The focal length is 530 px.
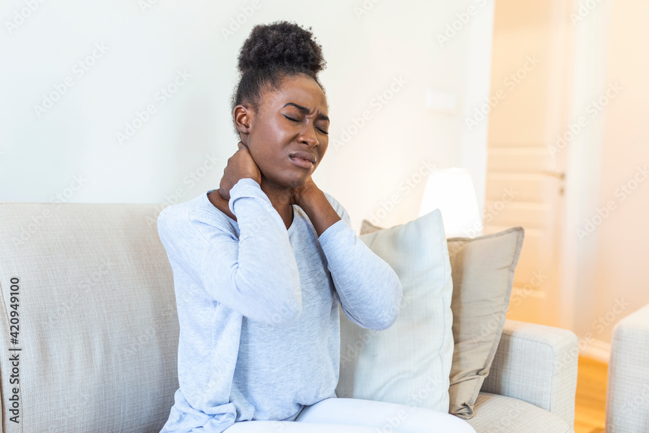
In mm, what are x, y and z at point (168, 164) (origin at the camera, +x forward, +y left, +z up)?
(1385, 410, 136)

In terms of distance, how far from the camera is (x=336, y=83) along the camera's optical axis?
1846 millimetres

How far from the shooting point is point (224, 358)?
83 centimetres

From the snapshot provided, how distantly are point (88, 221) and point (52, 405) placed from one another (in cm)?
34

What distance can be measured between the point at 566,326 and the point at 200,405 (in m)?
2.87

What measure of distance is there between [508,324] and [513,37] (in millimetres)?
2460

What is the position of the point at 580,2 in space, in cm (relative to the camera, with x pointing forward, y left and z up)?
(307, -149, 125)

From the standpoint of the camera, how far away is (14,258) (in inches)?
36.0

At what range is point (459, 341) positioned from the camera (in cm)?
124

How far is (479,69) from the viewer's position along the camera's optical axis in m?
2.48

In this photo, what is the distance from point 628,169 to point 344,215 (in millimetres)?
2446

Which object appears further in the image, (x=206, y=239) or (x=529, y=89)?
(x=529, y=89)

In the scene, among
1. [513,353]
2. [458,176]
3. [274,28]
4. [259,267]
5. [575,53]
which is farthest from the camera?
[575,53]

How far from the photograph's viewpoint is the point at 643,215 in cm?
285

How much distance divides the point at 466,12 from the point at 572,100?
44.1 inches

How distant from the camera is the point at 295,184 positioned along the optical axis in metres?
0.93

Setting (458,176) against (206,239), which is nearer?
(206,239)

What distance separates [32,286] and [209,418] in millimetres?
389

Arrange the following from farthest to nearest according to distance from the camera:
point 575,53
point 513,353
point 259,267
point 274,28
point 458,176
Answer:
1. point 575,53
2. point 458,176
3. point 513,353
4. point 274,28
5. point 259,267

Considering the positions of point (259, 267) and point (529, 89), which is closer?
point (259, 267)

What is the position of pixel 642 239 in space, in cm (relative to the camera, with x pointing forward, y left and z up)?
(286, -172, -13)

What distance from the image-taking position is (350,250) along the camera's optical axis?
923 millimetres

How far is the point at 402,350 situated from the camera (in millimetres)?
1133
